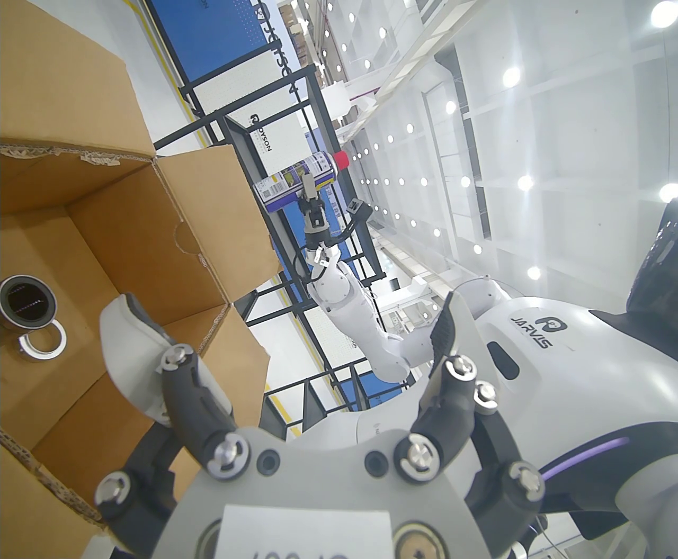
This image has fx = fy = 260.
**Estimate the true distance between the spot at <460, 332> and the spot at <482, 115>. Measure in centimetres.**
Close to 569 cm.

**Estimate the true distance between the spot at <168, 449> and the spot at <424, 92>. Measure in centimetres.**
Close to 626 cm.

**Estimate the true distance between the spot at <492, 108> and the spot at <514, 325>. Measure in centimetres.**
Close to 530 cm.

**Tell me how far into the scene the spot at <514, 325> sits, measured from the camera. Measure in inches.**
The depth is 14 in.

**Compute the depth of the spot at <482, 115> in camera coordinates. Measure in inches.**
The depth is 164 in.

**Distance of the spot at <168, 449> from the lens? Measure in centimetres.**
8 cm, roughly.

